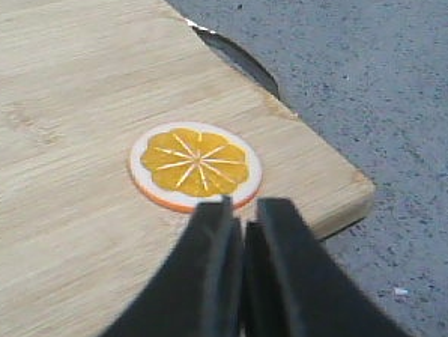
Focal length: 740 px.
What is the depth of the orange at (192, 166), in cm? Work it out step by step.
Physical span ≈ 5.8 cm
Endpoints: (130, 166), (260, 166)
Apparent span = 260 - 130 = 130 px
Distance from the camera = focal length × physical span / apparent span = 740 × 5.8 / 130 = 33.0 cm
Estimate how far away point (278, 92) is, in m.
0.405
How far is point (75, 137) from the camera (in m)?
0.331
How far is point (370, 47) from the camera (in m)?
0.464
